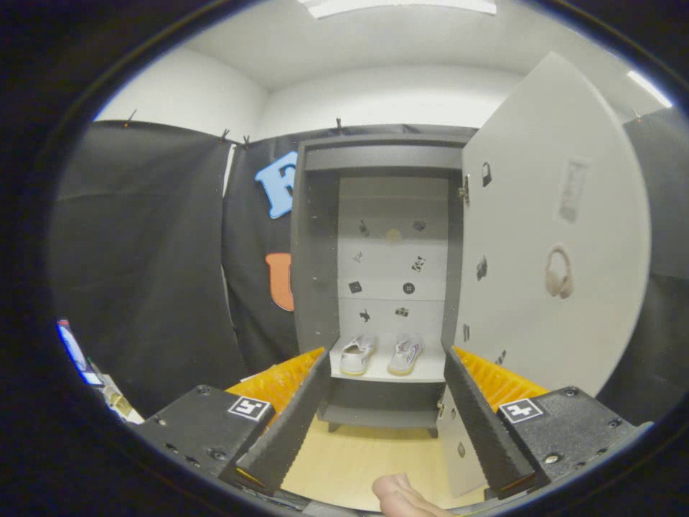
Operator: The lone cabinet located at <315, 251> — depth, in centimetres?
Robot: 57.7 centimetres
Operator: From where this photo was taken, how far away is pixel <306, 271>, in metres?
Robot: 0.525 metres
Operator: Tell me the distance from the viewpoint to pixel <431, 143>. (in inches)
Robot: 16.2 inches
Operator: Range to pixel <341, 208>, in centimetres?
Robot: 72.7 centimetres
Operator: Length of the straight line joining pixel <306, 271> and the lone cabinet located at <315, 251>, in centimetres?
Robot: 7.7 centimetres
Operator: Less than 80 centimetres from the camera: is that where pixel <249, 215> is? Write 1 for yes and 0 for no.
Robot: 0
